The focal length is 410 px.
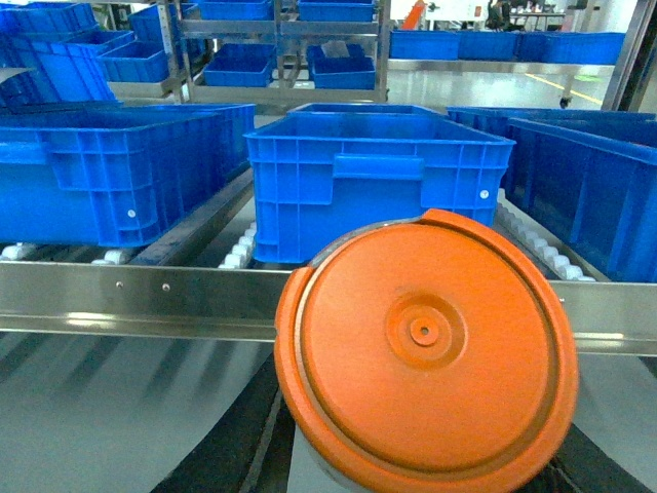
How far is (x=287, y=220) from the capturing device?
51.1 centimetres

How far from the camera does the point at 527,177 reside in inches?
29.78

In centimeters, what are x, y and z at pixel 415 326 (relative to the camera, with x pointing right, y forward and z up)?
(1.3, 6.6, -1.1)

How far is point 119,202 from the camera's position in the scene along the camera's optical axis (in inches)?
21.38

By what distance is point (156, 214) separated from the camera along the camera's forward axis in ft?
1.96

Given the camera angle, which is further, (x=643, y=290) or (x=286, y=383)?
(x=643, y=290)

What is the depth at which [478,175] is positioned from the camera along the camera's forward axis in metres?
0.49

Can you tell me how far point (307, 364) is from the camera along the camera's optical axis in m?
0.07

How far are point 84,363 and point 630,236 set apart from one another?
1.00 meters

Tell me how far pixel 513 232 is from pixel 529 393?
712 millimetres

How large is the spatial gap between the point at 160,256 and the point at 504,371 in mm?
514

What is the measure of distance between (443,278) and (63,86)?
130.7 cm

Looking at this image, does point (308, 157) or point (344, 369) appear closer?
point (344, 369)

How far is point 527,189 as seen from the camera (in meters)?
0.76

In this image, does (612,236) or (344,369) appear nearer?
(344,369)

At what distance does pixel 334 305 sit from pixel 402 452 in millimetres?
24

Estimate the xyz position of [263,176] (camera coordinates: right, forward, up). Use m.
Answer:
(-0.086, 0.488, 0.095)

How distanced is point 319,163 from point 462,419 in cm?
43.3

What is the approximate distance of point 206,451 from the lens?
6.2 centimetres

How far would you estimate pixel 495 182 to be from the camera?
0.50 meters

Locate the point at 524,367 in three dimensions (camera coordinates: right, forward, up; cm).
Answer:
(3.0, 6.5, -1.8)
